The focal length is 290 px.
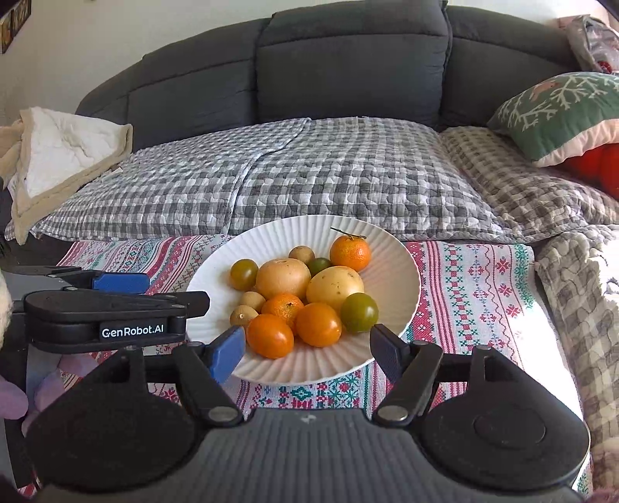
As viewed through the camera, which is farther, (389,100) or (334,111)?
(334,111)

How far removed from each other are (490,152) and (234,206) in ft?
1.59

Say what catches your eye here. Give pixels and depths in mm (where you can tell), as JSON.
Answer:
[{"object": "cream blanket", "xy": [62, 163]}, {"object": "orange tomato", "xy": [270, 336], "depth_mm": 199}]

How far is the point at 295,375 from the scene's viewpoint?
181 millimetres

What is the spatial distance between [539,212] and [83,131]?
1.51m

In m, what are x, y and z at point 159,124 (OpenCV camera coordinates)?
(-0.538, -0.507, 0.865)

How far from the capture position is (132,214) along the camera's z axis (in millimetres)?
437

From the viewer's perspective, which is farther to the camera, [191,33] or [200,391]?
[191,33]

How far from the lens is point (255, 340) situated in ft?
0.66

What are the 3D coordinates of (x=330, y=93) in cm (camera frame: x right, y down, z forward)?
(6.6, -47.1, 70.0)

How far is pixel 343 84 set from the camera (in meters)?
0.68

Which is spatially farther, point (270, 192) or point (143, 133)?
point (143, 133)

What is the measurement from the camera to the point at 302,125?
0.68 meters

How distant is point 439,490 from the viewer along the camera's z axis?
0.108 feet

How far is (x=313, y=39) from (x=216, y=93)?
36.4cm

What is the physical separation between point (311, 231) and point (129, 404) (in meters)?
0.28

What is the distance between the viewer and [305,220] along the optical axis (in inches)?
13.04

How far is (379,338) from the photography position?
0.377ft
